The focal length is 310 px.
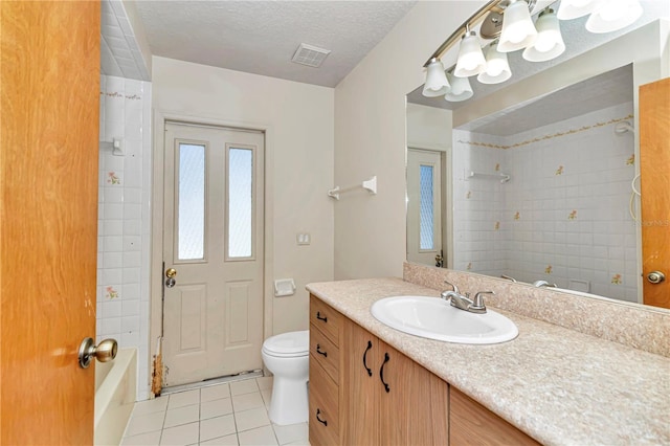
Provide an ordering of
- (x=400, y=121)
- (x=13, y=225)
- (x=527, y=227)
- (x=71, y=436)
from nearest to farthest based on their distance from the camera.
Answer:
(x=13, y=225), (x=71, y=436), (x=527, y=227), (x=400, y=121)

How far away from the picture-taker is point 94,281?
81cm

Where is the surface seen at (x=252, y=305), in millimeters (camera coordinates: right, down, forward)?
(-660, 660, 2494)

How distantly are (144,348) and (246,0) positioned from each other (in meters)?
2.26

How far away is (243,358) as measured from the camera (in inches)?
96.4

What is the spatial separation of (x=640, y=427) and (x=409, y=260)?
128 cm

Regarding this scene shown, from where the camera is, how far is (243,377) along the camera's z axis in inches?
95.1

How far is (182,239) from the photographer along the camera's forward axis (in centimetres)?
232

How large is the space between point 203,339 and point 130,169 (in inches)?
52.6

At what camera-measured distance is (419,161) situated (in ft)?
5.60

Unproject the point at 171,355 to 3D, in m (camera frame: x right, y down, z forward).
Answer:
(-1.20, 0.97, 2.27)

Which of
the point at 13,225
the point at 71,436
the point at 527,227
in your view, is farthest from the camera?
the point at 527,227

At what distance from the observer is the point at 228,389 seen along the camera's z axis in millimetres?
2248

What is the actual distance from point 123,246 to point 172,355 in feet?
2.83

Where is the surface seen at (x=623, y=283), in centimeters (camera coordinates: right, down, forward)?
(83, 17, 90)

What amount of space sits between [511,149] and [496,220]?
29 centimetres

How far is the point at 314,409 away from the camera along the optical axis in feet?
5.07

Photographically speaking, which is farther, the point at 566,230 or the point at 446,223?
the point at 446,223

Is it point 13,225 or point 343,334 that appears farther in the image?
point 343,334

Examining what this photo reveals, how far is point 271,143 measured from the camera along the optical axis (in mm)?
2506

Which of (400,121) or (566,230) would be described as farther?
(400,121)

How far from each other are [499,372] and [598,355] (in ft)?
0.97

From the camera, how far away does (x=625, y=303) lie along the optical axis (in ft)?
2.84
